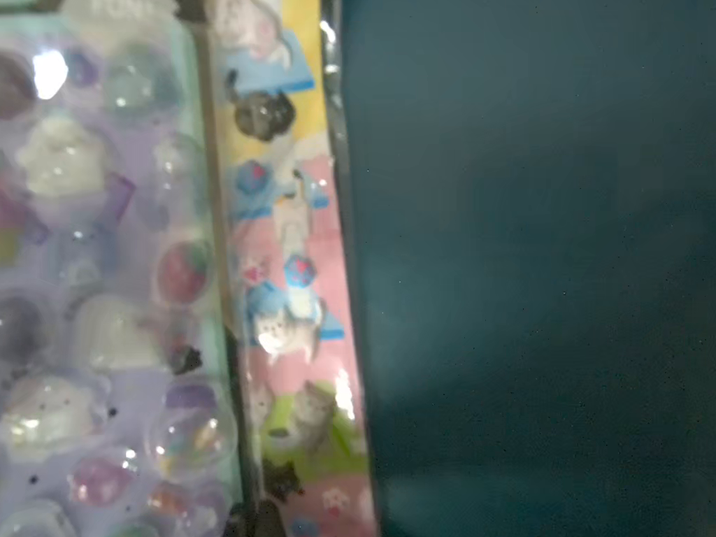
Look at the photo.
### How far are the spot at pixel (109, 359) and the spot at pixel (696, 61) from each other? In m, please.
0.101 m

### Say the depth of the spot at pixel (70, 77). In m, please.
0.069 m

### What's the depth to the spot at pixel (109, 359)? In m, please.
0.083 m

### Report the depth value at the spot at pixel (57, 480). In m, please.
0.080 m

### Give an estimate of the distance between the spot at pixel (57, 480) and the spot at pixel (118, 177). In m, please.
0.055 m

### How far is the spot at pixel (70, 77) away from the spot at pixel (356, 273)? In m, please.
0.062 m

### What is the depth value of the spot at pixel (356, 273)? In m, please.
0.098 m

